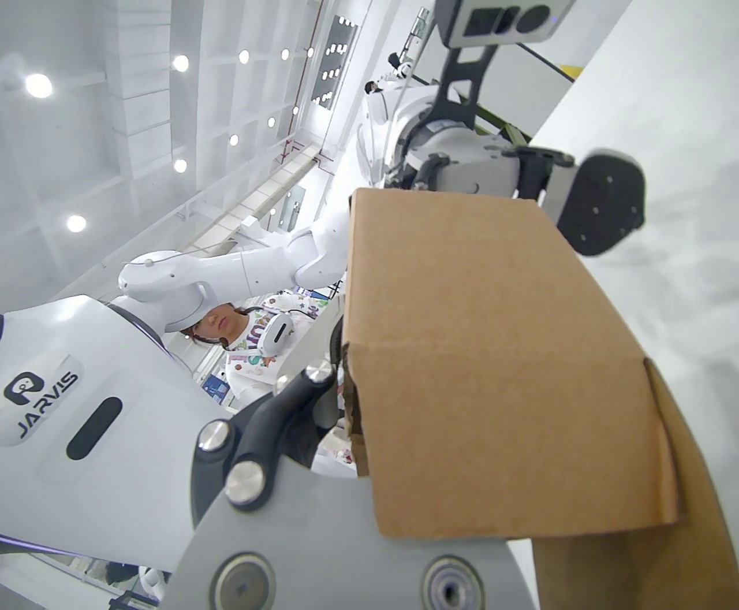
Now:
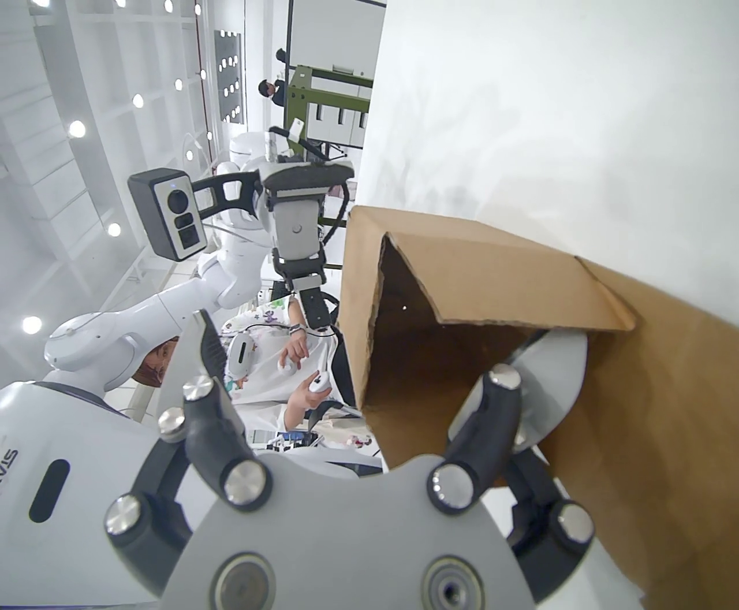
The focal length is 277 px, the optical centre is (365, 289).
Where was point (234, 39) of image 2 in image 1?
[349, 29]
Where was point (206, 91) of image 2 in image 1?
[307, 69]
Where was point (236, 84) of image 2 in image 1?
[336, 71]
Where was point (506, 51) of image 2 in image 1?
out of view
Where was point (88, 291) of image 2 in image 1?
[137, 212]
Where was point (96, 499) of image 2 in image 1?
[134, 449]
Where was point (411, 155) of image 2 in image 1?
hidden
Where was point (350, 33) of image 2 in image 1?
hidden
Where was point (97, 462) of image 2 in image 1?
[147, 409]
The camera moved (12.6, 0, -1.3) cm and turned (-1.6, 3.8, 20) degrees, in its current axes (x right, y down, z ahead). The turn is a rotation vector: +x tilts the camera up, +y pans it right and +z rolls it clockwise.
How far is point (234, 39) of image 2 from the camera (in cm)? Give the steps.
Match in image 1: (349, 29)
Lens distortion: too large to triangulate
Depth by eye ≈ 449.7 cm
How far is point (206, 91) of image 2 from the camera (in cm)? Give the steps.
Match in image 1: (307, 69)
Lens distortion: too large to triangulate
Depth by eye ≈ 531.6 cm
